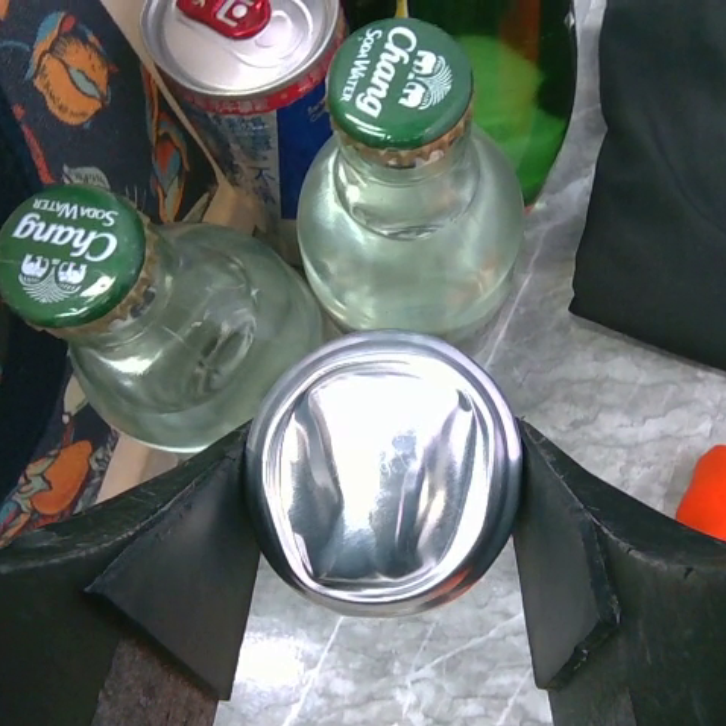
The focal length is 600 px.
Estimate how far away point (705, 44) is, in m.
0.270
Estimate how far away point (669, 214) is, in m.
0.246
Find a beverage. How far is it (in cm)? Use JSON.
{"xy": [409, 234], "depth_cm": 13.9}
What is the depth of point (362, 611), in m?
0.114
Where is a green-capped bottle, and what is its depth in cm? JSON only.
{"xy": [183, 318], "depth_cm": 12.7}
